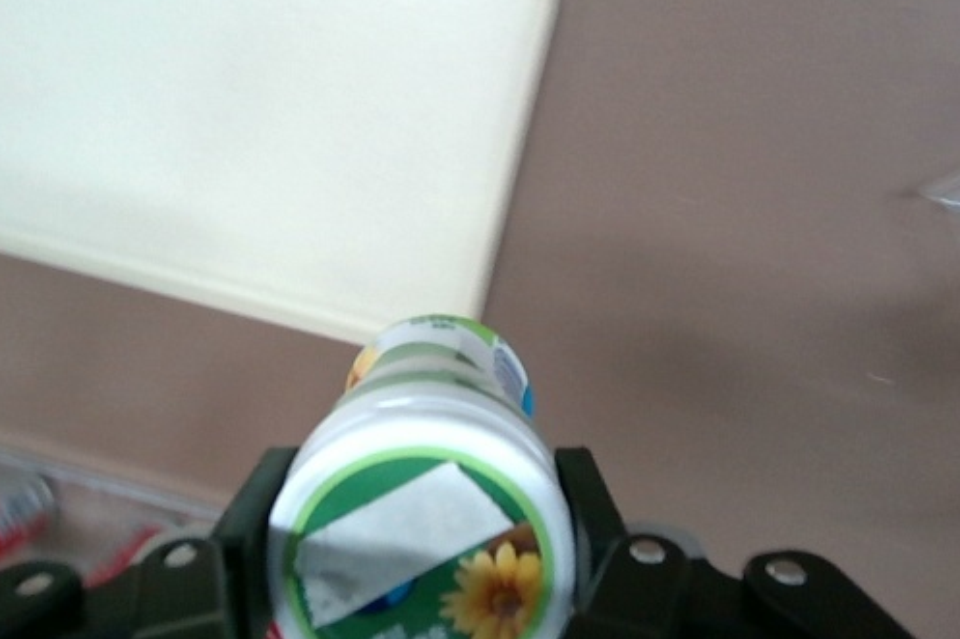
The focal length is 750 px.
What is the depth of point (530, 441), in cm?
13.1
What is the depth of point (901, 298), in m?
0.47
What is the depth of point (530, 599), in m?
0.12
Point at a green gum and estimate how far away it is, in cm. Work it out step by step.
Pixel: (425, 526)
Opposite edges: (277, 497), (563, 497)
Size in the image = 563 - 277 = 286 px
True size ~ 4.8 cm
Distance from the camera = focal length * true size / size in the image = 750 * 4.8 / 286 = 12.6 cm
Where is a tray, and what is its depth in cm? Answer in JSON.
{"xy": [219, 80], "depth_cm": 46.9}
